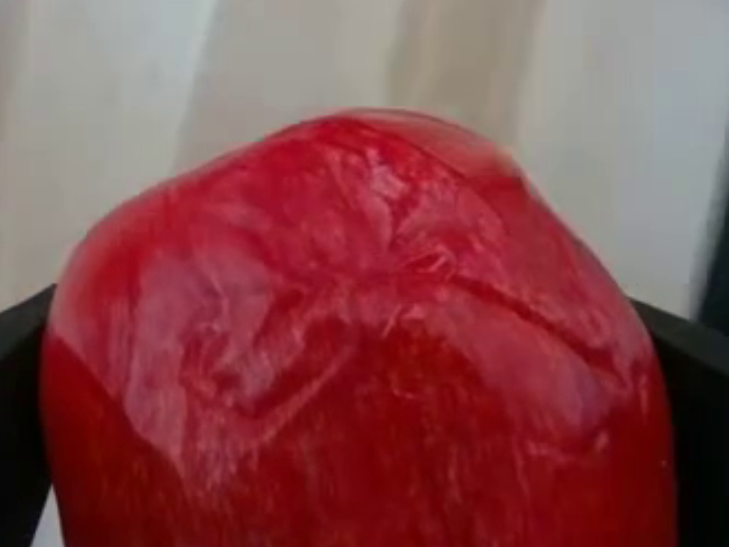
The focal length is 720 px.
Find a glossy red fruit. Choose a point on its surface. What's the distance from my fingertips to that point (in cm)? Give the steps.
Where the fingertips would meet: at (336, 318), depth ≈ 11.0 cm
Glossy red fruit: at (355, 404), depth ≈ 6.6 cm
Ahead = object depth − fingertip depth = 6.6 − 11.0 = -4.4 cm
Right of the fingertips ≈ -0.2 cm
Down from the fingertips ≈ 0.1 cm
Total distance = √(ahead² + right² + down²) = √((-4.4)² + (-0.2)² + 0.1²) = 4.4 cm
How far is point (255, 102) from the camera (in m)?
0.167
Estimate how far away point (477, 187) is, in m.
0.076
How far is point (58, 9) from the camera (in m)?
0.159
